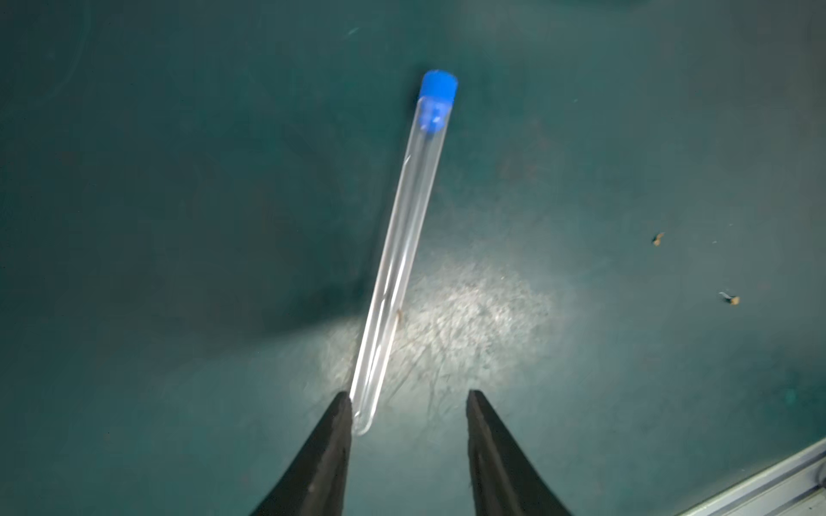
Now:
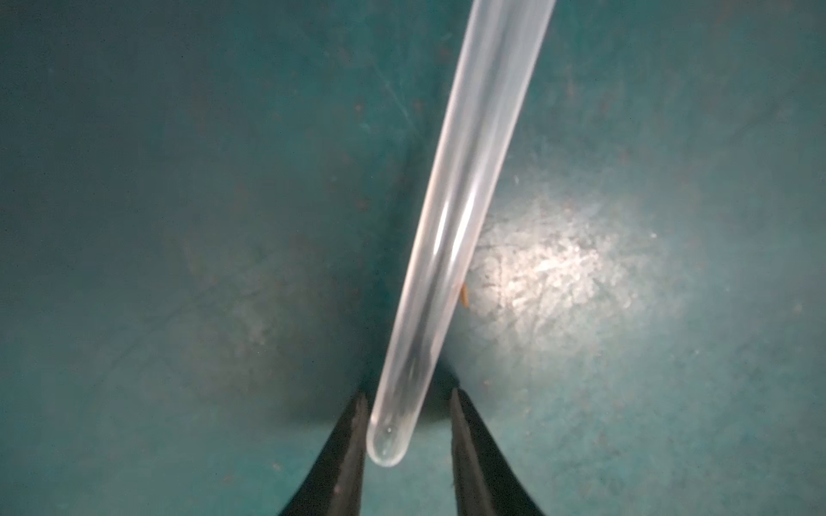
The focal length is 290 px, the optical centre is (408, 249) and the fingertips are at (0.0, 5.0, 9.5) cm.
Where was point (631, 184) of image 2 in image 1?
[487, 253]
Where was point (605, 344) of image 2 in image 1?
[490, 341]
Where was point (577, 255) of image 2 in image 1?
[467, 291]
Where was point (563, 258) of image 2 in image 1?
[460, 292]
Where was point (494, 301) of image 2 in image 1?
[427, 320]
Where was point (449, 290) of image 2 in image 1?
[394, 312]
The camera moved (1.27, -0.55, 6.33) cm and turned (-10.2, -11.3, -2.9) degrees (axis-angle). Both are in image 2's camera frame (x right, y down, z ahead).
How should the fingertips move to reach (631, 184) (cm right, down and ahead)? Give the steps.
In image 1: (487, 253)
Lens distortion: small
With the camera's turn undone = (487, 253) rotated by (10.2, 11.3, 2.9) degrees = (555, 205)
Disparity in x = 555 - 631 = -76 px
Pixels from centre = 555 - 408 = 147 px
Depth = (focal length * move right - pixels from centre * move ahead) / disparity = (290 * 1.27 - 147 * 6.33) / (-76) = (368.3 - 930.51) / (-76) = -562.21 / (-76) = 7.4 cm
Right of the camera = (x - centre x) * depth / focal length = (631 - 408) * 7.4 / 290 = 5.7 cm
Down from the camera = (y - centre y) * depth / focal length = (184 - 249) * 7.4 / 290 = -1.7 cm
Offset = (right, down, depth) - fingertips = (5.7, -1.7, 7.4) - (0.0, 5.0, 9.5) = (5.7, -6.7, -2.1) cm
Would the fingertips close on that exact spot? no
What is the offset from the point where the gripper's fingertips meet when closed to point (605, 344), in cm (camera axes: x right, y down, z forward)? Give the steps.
In image 1: (490, 341)
Lens distortion: small
With the camera's turn undone = (490, 341) rotated by (10.2, 11.3, 2.9) degrees = (548, 297)
Disparity in x = 548 - 605 = -57 px
Pixels from centre = 548 - 408 = 140 px
Depth = (focal length * move right - pixels from centre * move ahead) / disparity = (290 * 1.27 - 140 * 6.33) / (-57) = (368.3 - 886.2) / (-57) = -517.9 / (-57) = 9.1 cm
Right of the camera: about 6.2 cm
Down from the camera: about 2.8 cm
Offset = (right, down, depth) - fingertips = (6.2, 2.8, 9.1) - (0.0, 5.0, 9.5) = (6.2, -2.2, -0.4) cm
Would the fingertips close on that exact spot? no
